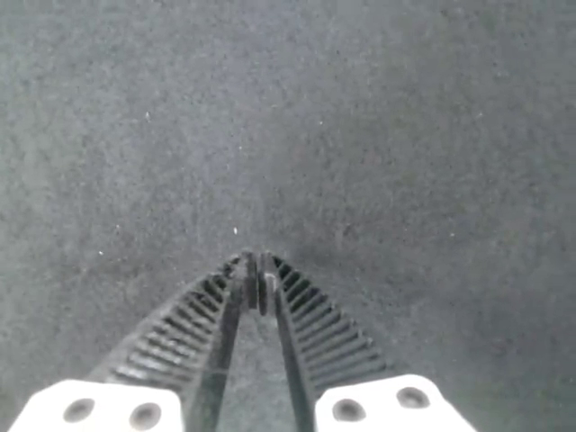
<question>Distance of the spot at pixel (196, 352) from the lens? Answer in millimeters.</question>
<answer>88 millimeters</answer>
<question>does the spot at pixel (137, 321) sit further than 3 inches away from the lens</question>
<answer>yes</answer>
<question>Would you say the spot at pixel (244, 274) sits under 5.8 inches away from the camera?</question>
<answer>yes</answer>
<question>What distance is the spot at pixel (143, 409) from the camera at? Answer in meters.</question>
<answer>0.073 meters</answer>
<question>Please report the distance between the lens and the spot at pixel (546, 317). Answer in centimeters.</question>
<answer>12.7 centimeters</answer>
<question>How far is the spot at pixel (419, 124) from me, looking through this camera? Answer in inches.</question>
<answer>5.0 inches</answer>
